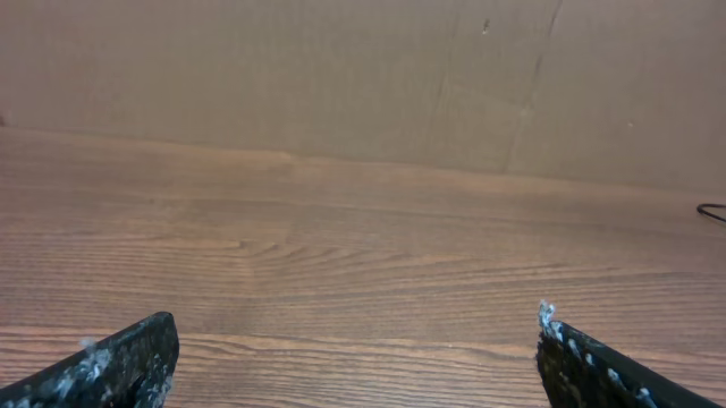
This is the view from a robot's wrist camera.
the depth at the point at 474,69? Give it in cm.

56.4 centimetres.

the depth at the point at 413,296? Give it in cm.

35.3 centimetres.

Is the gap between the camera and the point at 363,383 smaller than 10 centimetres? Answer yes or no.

No.

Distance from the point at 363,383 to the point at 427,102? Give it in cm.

44.4 centimetres.

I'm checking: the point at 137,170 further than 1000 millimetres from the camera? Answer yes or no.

No.

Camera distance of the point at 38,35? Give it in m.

0.511 metres.

